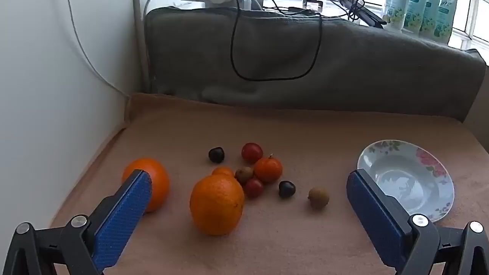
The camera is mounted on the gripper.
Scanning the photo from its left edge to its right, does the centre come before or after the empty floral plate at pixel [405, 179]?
before

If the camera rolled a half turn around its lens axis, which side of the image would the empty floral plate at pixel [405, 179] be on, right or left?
left

